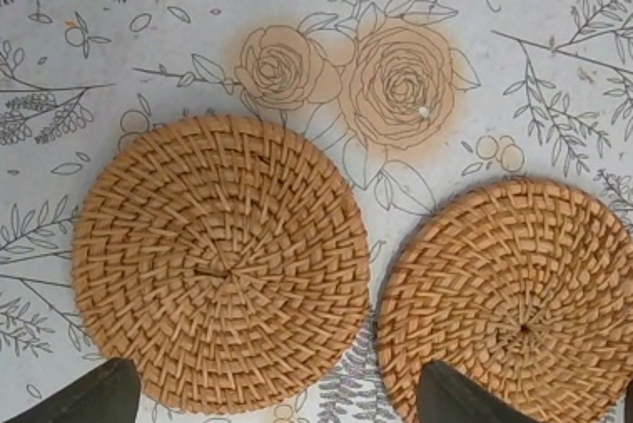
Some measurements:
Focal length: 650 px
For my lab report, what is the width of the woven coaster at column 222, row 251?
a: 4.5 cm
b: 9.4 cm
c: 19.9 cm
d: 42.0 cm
b: 9.4 cm
